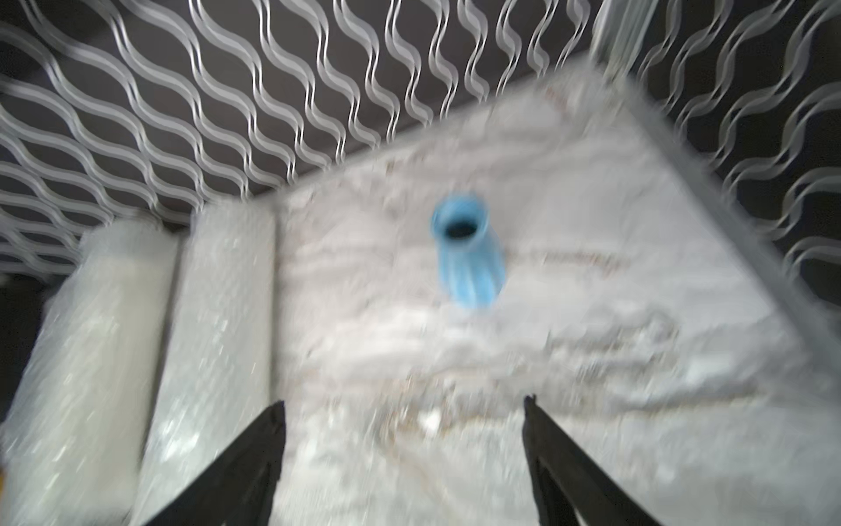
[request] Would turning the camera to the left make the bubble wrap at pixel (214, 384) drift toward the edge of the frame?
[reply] No
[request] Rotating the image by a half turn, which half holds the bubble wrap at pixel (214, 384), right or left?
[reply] Right
